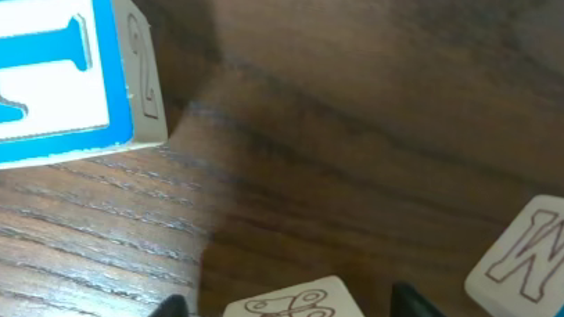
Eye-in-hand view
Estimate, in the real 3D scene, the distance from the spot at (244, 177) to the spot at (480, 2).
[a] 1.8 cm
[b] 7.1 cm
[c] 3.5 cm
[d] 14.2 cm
b
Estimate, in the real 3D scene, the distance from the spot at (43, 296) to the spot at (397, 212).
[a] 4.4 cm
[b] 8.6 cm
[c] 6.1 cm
b
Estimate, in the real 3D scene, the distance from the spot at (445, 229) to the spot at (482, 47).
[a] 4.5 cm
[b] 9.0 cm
a
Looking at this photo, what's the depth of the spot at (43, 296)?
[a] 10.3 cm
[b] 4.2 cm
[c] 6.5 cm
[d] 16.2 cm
a
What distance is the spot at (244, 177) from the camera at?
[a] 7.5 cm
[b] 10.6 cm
b
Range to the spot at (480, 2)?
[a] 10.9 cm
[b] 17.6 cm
a
